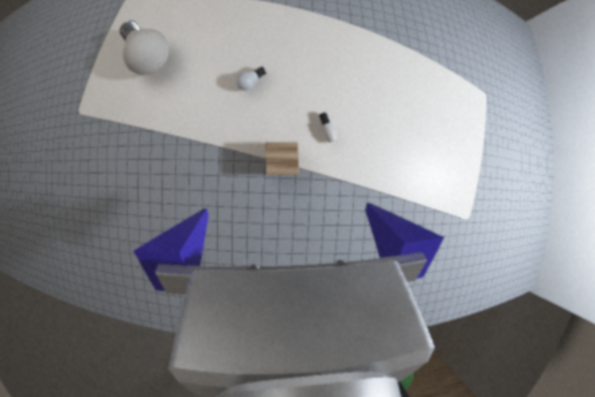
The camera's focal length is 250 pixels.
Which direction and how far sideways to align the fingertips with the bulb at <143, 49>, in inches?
5.8 in to the left
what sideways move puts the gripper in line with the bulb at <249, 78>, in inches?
1.2 in to the left
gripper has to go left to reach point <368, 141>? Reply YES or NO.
NO
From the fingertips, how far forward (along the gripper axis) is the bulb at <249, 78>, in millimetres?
155 mm
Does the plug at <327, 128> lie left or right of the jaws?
right
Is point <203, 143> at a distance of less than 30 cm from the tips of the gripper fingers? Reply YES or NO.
YES
